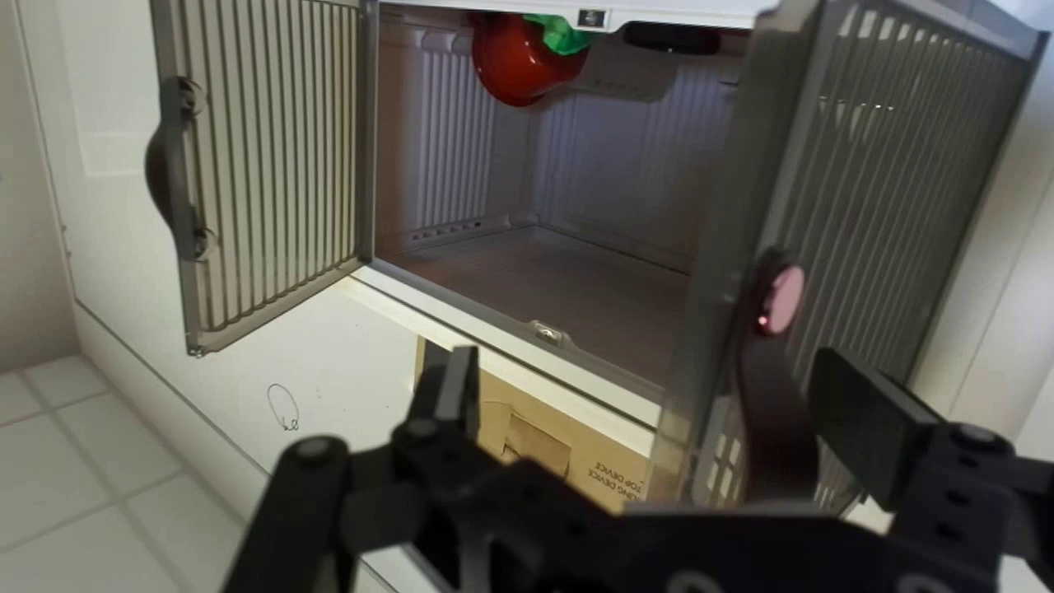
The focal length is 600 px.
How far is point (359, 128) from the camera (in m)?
0.468
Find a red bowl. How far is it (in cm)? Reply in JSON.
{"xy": [521, 68], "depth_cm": 52.3}
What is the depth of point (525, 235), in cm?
69.2
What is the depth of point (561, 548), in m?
0.081
